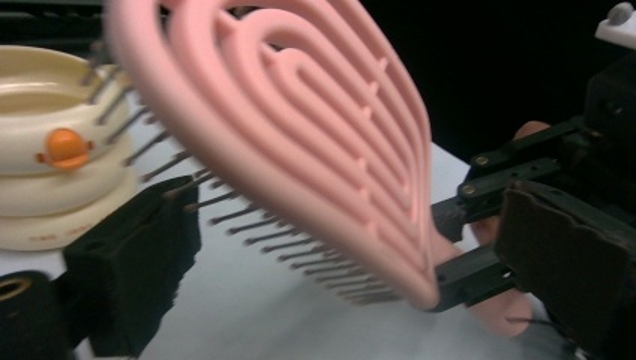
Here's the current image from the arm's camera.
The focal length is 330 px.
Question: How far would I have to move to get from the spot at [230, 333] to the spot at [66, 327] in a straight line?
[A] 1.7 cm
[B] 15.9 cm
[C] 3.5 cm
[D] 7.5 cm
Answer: B

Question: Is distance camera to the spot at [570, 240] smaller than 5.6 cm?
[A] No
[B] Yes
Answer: A

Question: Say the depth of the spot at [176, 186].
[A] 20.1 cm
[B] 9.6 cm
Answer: B

